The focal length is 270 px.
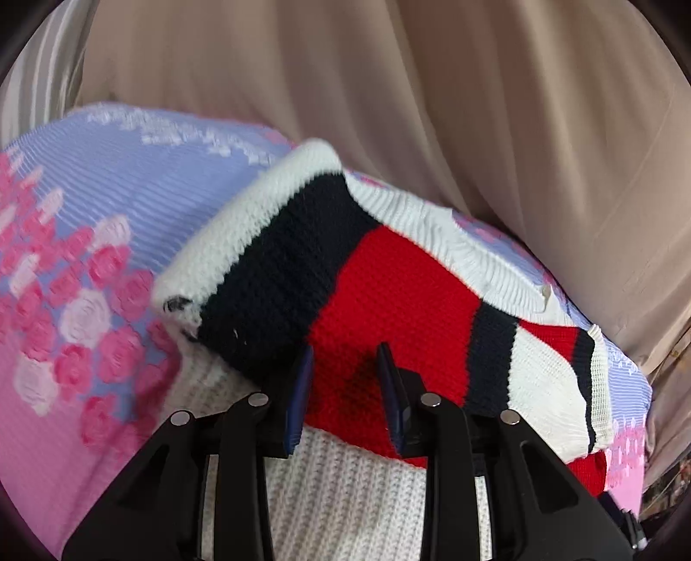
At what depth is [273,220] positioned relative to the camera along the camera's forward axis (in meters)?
0.13

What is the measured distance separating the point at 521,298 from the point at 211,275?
277 mm

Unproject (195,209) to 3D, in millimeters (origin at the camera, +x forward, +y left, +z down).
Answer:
(151, 96, -51)

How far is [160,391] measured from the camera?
3.59 inches

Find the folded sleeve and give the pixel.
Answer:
[389, 281]

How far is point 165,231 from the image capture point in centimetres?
13.4

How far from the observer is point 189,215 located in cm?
14.7

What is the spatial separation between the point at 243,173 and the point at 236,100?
194 millimetres

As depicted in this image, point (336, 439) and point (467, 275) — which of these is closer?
point (336, 439)

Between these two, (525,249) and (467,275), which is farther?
(525,249)

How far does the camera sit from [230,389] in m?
0.10

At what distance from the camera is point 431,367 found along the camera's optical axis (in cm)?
14.3

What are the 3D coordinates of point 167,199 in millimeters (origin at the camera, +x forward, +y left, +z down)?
(146, 120, -60)

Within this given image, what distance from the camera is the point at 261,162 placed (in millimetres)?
200

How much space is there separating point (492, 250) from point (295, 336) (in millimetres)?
282

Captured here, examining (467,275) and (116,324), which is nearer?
(116,324)

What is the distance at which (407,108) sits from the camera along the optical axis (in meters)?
0.25

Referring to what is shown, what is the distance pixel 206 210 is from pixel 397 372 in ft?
0.49
